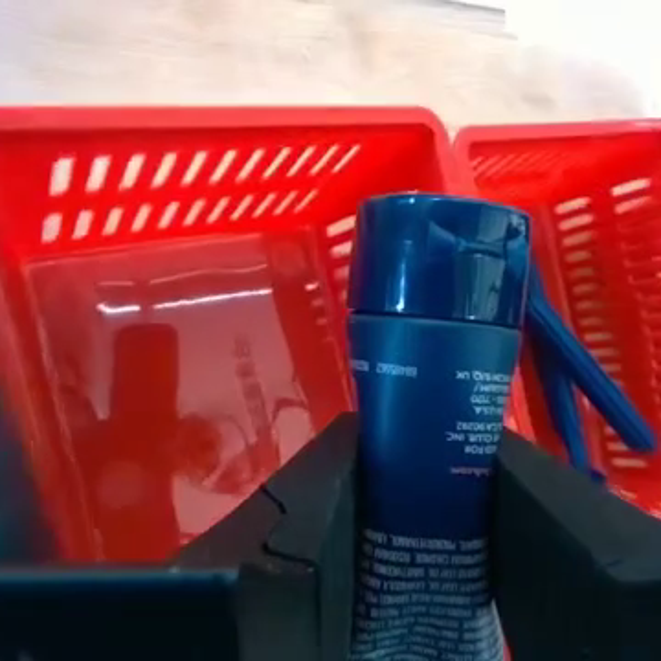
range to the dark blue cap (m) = 0.082
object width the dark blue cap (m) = 0.017
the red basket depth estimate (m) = 0.189
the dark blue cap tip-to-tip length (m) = 0.026
